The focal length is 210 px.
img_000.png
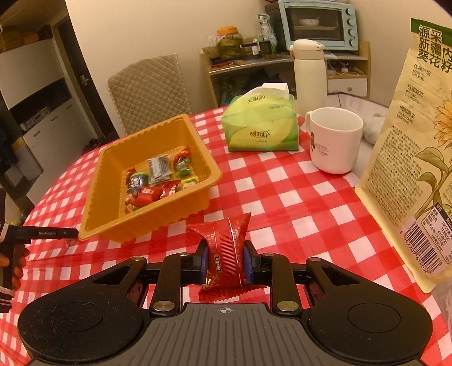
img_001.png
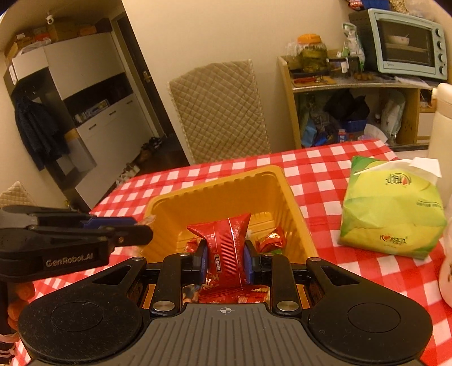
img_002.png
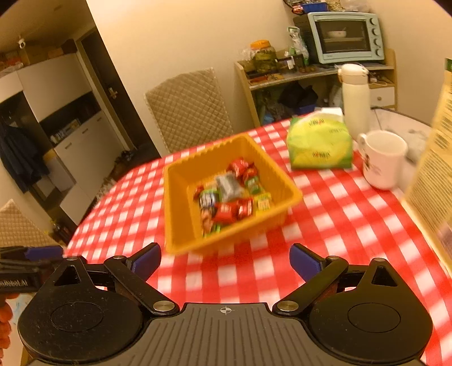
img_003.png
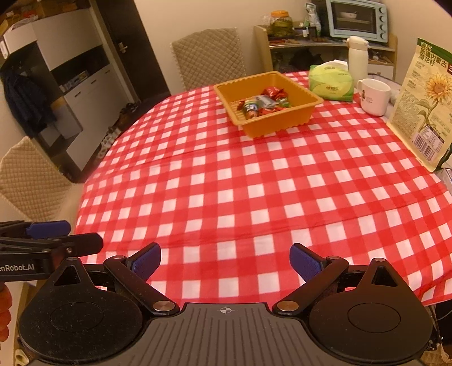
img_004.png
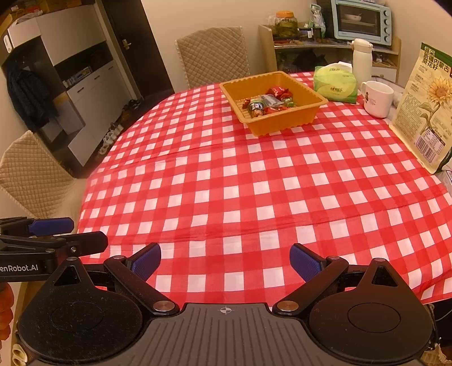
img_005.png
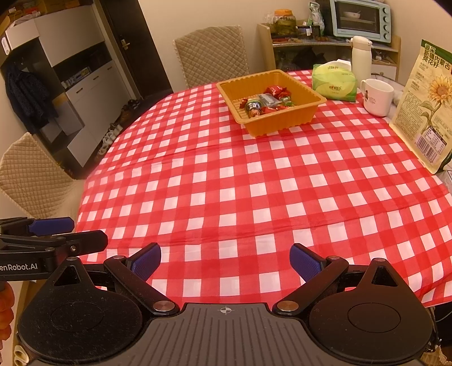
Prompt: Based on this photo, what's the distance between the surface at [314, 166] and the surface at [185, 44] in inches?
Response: 47.1 inches

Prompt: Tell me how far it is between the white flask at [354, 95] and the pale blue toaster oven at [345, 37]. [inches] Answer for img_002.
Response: 32.7 inches

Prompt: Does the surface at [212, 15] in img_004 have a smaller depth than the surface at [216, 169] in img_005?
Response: no

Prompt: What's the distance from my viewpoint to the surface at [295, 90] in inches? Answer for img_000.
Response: 46.3 inches

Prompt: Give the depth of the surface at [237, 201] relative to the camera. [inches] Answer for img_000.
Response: 12.1 inches

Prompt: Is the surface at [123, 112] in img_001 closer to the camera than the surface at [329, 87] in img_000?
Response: no

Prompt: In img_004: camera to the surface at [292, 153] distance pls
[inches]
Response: 16.3 inches

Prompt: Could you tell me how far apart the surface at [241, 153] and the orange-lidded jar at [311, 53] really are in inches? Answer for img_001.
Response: 24.8 inches

